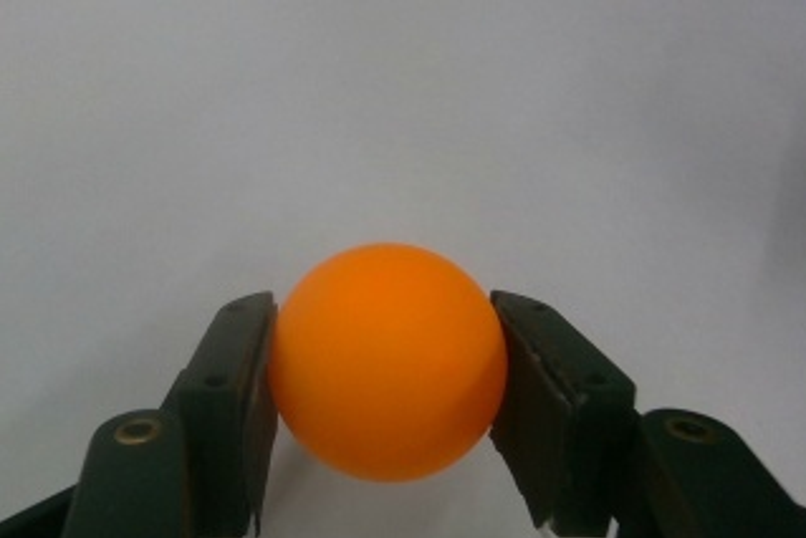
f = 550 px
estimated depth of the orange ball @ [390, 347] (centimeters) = 6.8
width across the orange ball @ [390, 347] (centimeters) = 3.4
